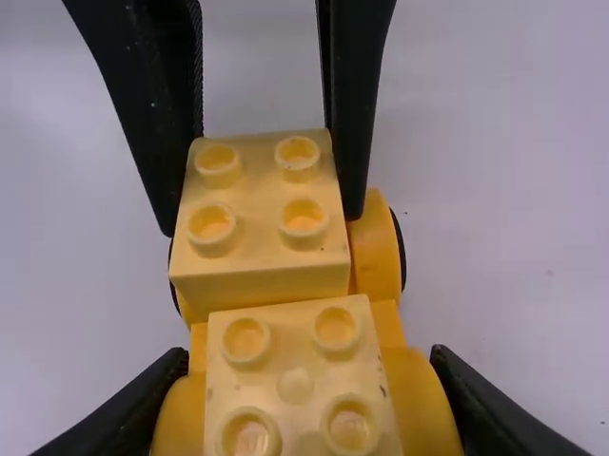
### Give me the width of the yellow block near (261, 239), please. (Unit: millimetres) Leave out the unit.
32

